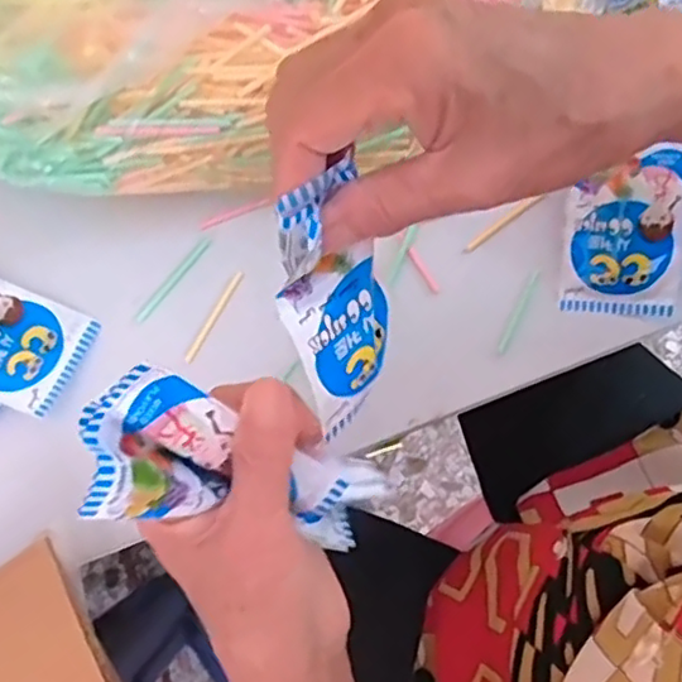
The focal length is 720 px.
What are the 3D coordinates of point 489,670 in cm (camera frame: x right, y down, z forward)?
(8.4, 18.5, 40.8)

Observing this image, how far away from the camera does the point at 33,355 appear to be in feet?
1.364

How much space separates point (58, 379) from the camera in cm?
41.5

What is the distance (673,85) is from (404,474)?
3.004 feet

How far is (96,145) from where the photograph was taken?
38.7 cm

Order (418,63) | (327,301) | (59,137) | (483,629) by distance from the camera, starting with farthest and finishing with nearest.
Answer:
(483,629) → (59,137) → (327,301) → (418,63)

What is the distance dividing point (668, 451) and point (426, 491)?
0.606 metres

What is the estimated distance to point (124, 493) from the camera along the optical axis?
233 millimetres

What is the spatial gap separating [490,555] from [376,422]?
0.135 metres

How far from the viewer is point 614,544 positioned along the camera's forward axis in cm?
36.8

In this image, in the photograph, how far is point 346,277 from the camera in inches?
9.81

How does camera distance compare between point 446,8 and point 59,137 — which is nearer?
point 446,8

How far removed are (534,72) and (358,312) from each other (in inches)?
3.87

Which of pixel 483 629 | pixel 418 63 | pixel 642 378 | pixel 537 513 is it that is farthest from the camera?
pixel 642 378

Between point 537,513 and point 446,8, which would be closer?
point 446,8

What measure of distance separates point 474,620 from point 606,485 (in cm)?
14.1

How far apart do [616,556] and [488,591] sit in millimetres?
108

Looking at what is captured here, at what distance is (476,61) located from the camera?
0.200 metres

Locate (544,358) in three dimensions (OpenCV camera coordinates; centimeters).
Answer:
(12.0, 1.0, 42.7)

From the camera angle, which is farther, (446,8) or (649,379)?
(649,379)

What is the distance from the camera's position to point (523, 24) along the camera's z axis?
0.675 ft

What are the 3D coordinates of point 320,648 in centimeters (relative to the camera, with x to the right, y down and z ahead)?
(-0.8, 11.6, 27.3)

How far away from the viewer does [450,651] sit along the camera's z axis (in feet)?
1.465
